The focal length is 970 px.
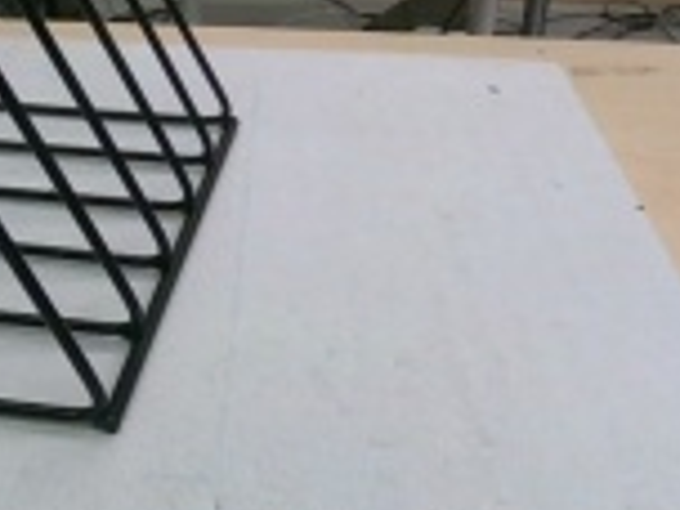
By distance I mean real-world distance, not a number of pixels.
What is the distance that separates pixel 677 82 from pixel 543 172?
0.168 meters

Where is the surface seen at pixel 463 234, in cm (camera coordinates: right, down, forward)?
(3.6, -0.6, 29.6)

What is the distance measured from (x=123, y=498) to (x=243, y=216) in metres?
0.116

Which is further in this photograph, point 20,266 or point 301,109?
point 301,109

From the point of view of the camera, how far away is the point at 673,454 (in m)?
0.223

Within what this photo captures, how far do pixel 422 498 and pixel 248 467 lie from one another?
0.037 metres

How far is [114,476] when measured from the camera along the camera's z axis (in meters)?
0.204

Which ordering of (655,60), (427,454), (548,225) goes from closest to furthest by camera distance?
(427,454) → (548,225) → (655,60)

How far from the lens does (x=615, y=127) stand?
0.416 m

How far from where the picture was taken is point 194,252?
10.96 inches

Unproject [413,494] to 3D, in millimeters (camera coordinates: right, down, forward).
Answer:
(15, 49, 208)

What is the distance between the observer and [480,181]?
12.86 inches

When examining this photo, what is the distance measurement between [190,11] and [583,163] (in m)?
1.603

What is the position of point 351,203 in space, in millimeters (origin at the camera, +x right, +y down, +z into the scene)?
(3, -16, 308)

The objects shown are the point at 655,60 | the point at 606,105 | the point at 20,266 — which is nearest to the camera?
the point at 20,266

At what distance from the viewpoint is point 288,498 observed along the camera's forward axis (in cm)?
20.4

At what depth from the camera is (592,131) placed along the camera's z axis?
0.362m

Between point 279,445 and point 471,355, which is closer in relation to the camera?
point 279,445

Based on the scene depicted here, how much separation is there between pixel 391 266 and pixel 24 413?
0.367 feet

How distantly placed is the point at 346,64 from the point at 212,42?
0.090 metres

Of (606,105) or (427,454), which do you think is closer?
(427,454)

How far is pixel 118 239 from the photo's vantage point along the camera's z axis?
28.4 centimetres

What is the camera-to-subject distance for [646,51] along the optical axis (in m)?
0.498
